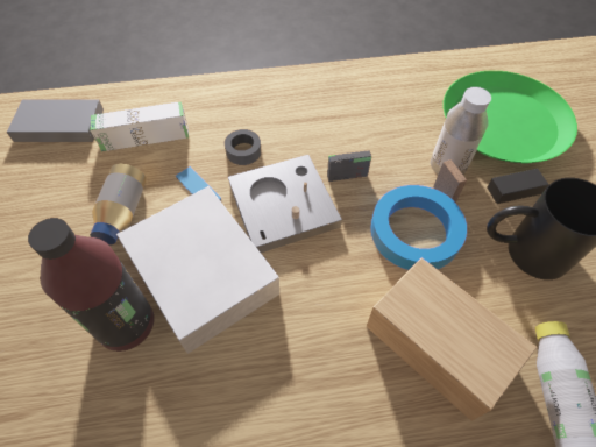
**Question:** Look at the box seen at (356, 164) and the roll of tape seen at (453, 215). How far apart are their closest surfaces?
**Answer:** 5 cm

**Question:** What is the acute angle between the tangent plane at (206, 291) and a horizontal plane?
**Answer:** 0 degrees

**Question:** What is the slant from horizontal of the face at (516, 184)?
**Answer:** 1 degree

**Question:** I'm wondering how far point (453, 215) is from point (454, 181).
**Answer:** 4 cm

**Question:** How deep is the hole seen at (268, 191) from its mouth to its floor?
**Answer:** 1 cm

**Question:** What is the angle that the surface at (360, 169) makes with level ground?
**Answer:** 90 degrees

